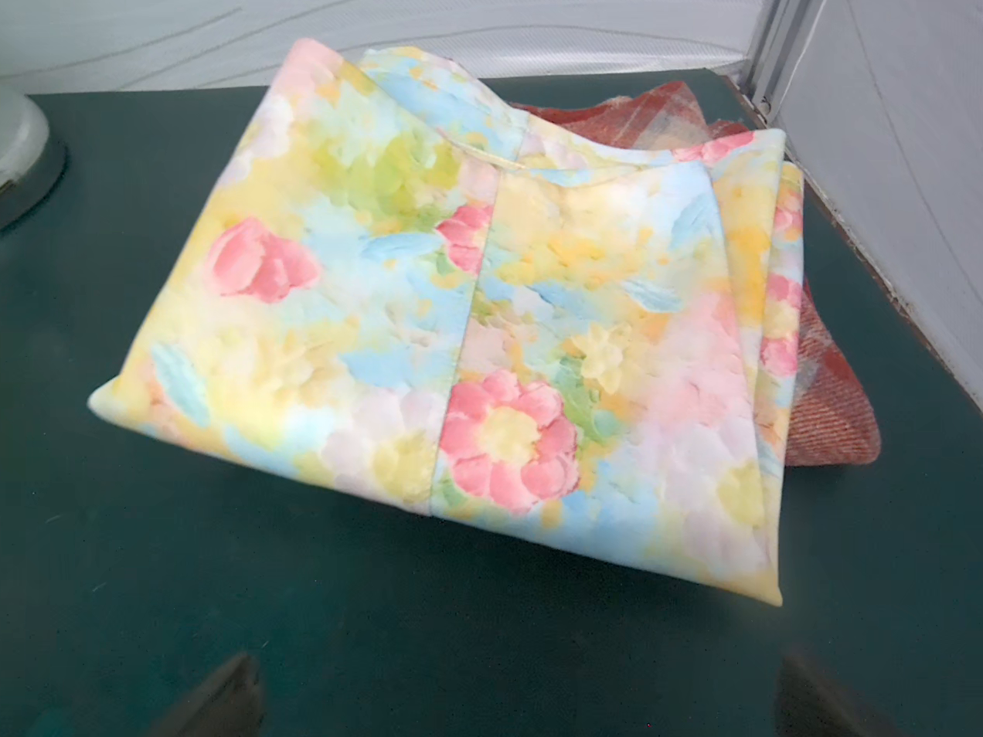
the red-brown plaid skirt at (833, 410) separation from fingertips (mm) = 188
